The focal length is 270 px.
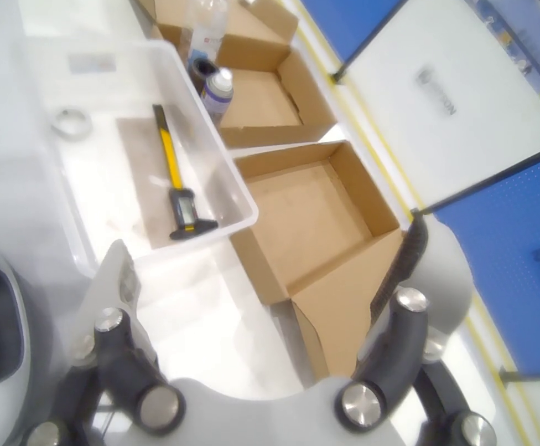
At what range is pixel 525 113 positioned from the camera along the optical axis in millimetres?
1618

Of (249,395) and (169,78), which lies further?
(169,78)

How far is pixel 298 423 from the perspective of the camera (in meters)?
0.05

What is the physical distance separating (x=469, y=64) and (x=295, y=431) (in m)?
2.48

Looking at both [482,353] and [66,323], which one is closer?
[66,323]

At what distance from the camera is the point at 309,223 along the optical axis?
0.50 metres

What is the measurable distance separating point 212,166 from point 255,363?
279 mm

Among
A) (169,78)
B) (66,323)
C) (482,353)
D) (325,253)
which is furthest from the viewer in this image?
(482,353)

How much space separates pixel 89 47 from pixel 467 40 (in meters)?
2.37

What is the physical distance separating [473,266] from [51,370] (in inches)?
102.17

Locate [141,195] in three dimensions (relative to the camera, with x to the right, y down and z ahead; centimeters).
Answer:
(-18.3, -3.8, 37.2)

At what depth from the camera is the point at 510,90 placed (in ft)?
5.42

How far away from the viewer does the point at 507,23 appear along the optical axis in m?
1.59

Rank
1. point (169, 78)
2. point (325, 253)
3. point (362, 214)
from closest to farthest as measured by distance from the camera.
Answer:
point (169, 78) < point (325, 253) < point (362, 214)

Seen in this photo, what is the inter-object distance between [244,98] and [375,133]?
7.241ft

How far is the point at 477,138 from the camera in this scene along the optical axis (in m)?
1.85

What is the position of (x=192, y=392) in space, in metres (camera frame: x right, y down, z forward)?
(-0.018, 0.039, 0.060)

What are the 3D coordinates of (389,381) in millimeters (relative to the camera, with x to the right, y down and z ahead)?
(29, 38, 63)

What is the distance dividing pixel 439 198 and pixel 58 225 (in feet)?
8.10

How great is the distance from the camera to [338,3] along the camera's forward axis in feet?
7.80

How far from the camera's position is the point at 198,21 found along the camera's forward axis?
400 millimetres

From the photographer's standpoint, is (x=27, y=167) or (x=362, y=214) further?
(x=362, y=214)

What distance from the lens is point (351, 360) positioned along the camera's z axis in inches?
15.57
